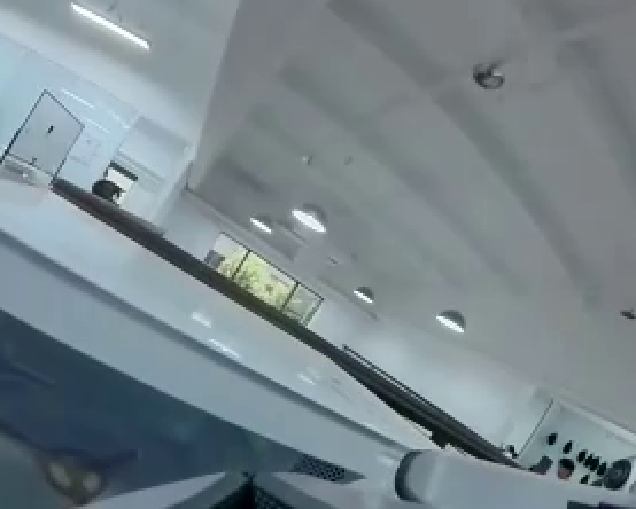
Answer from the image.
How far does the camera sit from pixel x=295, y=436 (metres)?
Somewhere near 0.172 metres.
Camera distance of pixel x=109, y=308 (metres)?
Pixel x=109, y=308 sits about 0.122 metres away.
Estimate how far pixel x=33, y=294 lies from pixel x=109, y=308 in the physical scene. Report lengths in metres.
They're about 0.032 metres apart.
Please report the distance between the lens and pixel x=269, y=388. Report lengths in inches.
That's 6.3 inches.
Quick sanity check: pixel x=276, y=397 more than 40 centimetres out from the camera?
no
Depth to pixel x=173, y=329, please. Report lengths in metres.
Somewhere near 0.136 metres.
